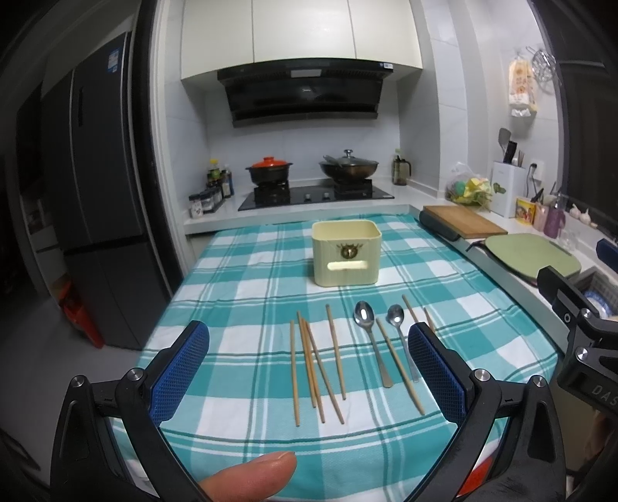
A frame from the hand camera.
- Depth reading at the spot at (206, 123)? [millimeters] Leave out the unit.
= 1238
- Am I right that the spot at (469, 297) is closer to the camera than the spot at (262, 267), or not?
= Yep.
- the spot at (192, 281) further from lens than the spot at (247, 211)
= Nope.
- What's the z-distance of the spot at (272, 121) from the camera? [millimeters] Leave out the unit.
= 1292
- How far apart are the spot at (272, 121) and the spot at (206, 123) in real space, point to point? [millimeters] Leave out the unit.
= 424
